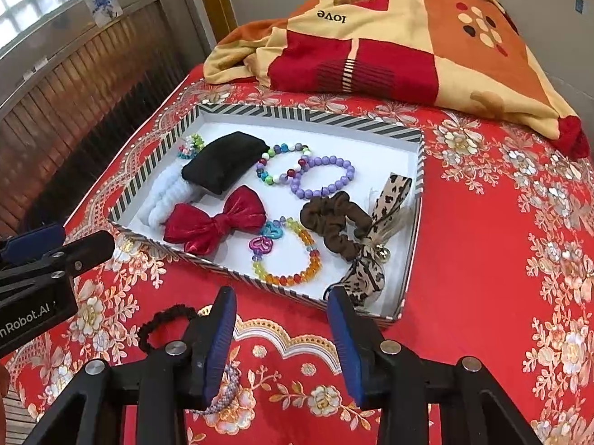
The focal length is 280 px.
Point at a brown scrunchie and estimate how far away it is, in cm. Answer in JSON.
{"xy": [323, 216], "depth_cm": 26.5}
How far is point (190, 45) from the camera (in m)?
0.645
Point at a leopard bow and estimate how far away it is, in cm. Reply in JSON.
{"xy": [364, 279], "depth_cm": 20.0}
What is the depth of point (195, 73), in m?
0.548
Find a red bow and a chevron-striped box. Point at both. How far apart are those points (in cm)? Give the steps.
Red bow: at (190, 226), depth ≈ 27.9 cm
Chevron-striped box: at (379, 148), depth ≈ 32.5 cm
Offset in the image plane ≈ 23.8 cm
Depth offset = 32.5 − 27.9 = 4.6 cm
Distance = √(offset in the image plane² + depth offset²) = √(23.8² + 4.6²) = 24.2 cm
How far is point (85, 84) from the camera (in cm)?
41.1
